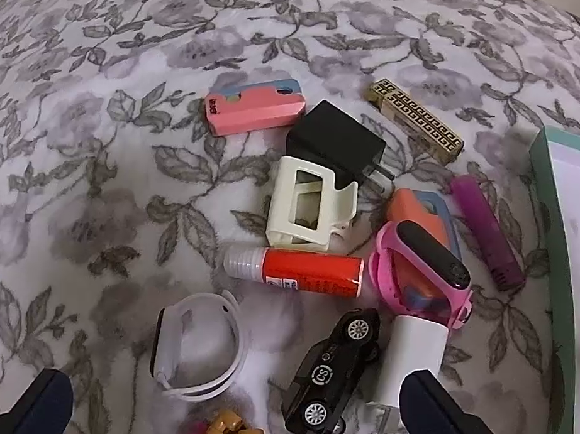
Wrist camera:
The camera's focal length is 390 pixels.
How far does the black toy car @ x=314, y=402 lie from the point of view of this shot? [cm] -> I'd say 16.4 cm.
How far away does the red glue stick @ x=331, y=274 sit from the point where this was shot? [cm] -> I'd estimate 19.5 cm.
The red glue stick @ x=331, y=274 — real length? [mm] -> 77 mm.
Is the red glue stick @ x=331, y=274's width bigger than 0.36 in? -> yes
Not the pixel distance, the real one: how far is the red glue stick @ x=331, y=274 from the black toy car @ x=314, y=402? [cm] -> Estimated: 6.6 cm.
